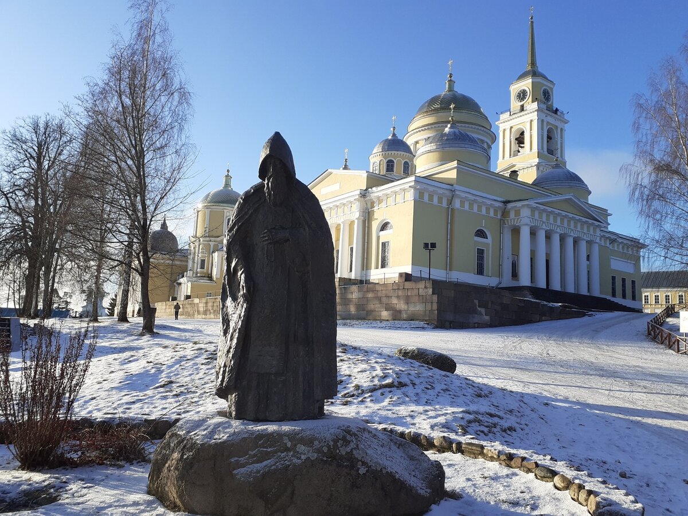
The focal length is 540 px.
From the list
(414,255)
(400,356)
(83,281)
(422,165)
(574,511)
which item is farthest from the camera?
(422,165)

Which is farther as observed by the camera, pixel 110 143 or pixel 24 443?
pixel 110 143

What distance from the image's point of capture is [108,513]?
3.61 m

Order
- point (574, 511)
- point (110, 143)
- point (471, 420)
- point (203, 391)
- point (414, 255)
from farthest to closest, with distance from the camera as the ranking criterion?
1. point (414, 255)
2. point (110, 143)
3. point (203, 391)
4. point (471, 420)
5. point (574, 511)

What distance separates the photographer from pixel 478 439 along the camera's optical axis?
606 centimetres

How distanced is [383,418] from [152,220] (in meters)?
12.8

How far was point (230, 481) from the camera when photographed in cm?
354

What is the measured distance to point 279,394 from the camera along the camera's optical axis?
161 inches

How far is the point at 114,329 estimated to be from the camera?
17.9 m

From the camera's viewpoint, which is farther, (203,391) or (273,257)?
(203,391)

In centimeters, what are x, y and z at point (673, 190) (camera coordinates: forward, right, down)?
(1842, 1134, -234)

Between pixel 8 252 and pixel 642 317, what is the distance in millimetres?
30837

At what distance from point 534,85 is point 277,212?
50.6 m

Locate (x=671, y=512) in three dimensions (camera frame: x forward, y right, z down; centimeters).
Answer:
(429, 262, 204)

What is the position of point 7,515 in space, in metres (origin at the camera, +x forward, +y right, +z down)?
(3.44, -2.16, 1.66)

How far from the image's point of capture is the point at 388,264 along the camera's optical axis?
1328 inches

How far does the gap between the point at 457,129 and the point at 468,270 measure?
41.4 ft

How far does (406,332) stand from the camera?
2016cm

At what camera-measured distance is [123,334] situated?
669 inches

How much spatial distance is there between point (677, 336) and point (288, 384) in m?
16.9

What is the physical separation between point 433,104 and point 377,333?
32.6 metres

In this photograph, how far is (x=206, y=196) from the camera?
62.6 meters
